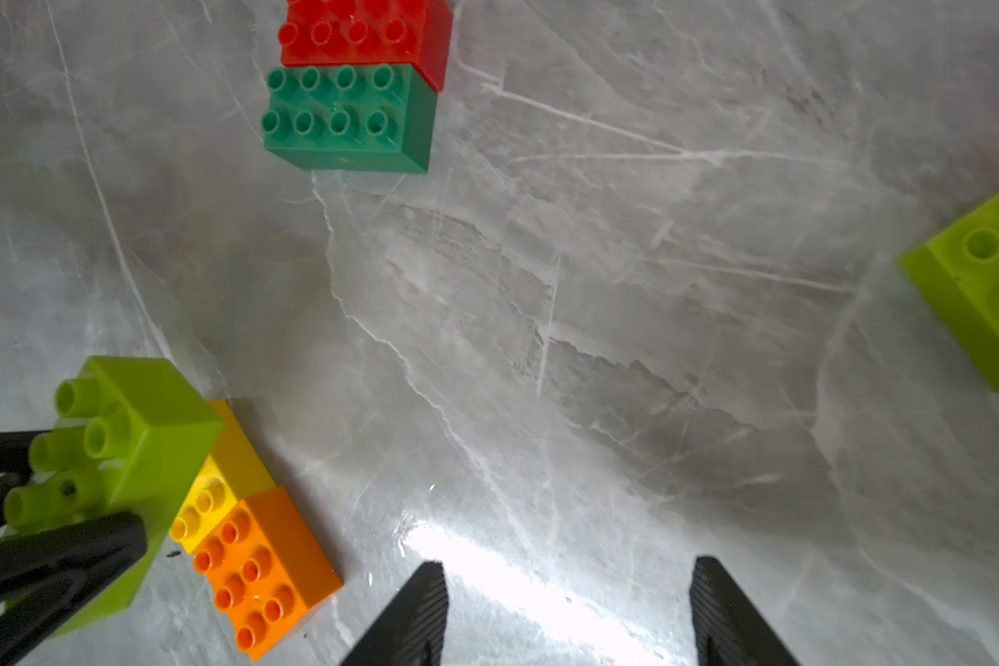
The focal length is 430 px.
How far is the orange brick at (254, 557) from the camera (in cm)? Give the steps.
True size ≈ 4.8 cm
Edge pixels: (228, 514), (297, 626)
Size in the image = √((297 - 228)² + (626 - 514)²) = 132 px
Depth = focal length × true size / size in the image = 430 × 4.8 / 132 = 15.6 cm
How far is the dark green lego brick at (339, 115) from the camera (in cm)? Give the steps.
True size ≈ 6.7 cm
Edge pixels: (265, 113), (434, 119)
Size in the image = √((434 - 265)² + (119 - 113)²) = 169 px
Depth = focal length × true size / size in the image = 430 × 6.7 / 169 = 17.0 cm
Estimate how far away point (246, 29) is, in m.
0.21
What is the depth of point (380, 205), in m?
0.18
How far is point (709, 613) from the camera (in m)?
0.09
